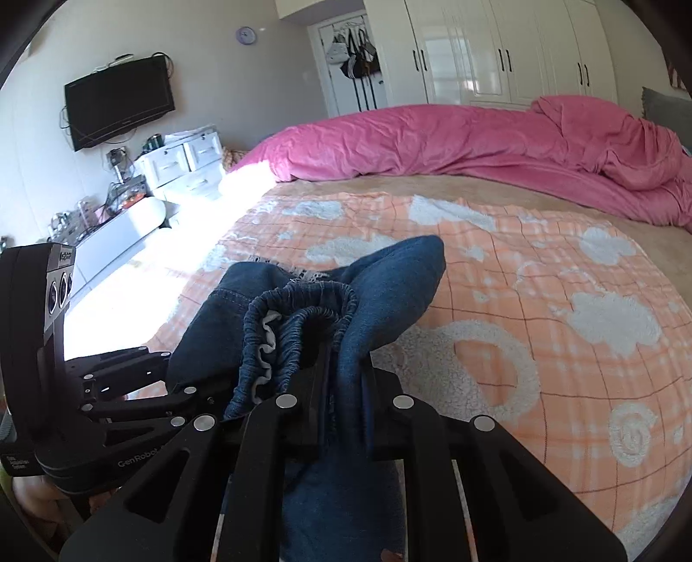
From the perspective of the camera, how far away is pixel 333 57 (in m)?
2.309

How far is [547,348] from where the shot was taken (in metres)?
0.180

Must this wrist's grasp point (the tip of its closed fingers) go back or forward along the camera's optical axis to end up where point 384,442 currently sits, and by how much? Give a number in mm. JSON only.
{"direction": "back", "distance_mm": 65}

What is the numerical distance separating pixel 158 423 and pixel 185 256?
0.489 m

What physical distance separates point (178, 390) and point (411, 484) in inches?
5.02

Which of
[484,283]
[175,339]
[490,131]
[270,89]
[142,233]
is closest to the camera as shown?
[484,283]

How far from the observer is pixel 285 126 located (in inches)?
90.29

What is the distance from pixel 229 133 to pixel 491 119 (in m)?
1.971

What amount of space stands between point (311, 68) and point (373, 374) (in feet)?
11.587

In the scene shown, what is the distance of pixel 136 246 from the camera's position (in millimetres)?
1060

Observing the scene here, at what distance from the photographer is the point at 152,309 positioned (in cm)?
35.6

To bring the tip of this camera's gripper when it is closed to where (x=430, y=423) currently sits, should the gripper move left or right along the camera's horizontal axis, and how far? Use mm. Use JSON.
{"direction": "right", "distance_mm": 24}

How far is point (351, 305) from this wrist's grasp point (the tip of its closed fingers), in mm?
27

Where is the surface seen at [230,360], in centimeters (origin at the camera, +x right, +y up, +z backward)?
(-6.8, -4.6, -14.5)

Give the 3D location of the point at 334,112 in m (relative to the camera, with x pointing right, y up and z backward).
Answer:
(-0.114, 2.177, -2.852)

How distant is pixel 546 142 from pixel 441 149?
11.38 inches

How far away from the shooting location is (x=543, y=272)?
253 millimetres

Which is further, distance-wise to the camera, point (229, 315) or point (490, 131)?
point (490, 131)

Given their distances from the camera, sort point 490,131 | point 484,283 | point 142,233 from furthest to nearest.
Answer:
point 142,233, point 490,131, point 484,283

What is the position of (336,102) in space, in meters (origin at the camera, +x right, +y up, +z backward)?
(-0.085, 2.282, -2.755)

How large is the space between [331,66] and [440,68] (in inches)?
57.57

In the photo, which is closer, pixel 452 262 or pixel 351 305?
pixel 351 305

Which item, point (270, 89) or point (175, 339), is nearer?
point (175, 339)

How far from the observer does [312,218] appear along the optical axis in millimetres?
494

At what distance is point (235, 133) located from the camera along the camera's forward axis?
5.937 feet

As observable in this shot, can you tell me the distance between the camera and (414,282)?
145 millimetres

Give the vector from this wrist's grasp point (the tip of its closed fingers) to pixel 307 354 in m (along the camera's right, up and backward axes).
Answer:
(-0.018, 0.003, 0.006)
